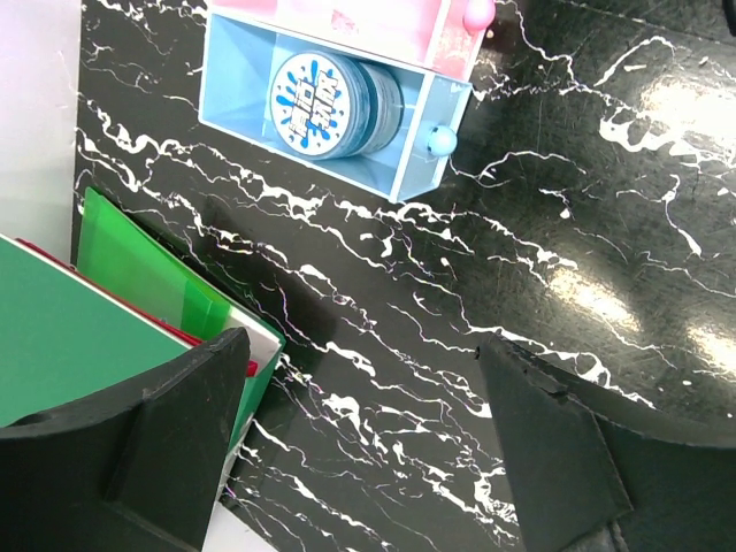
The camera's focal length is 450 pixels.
Prompt: How far must I push the gripper forward so the fingertips line up with the light blue bin @ (246, 51)? No need to be exact.
Response: 26cm in the pointing direction.

Prompt: Tell me if the tool tip is pointed at the light blue bin @ (246, 51) with no more than 4.9cm of miss. Answer yes or no.
Response: no

Prompt: Quick one: depth of the blue-rimmed tape roll @ (336, 104)? No need to be exact.
Response: Approximately 27cm.

Prompt: how far left-right is the green binder @ (73, 342) relative to the hand
No need to be exact.
Response: Roughly 27cm left for the green binder @ (73, 342).

Prompt: The blue-rimmed tape roll @ (336, 104), left or right of the fingertips, and how much? No need to be exact.
Response: I'd say 2cm left.

Prompt: Going 8cm along the direction the fingers point: short of the green binder @ (73, 342) still? Answer yes or no.
Response: yes

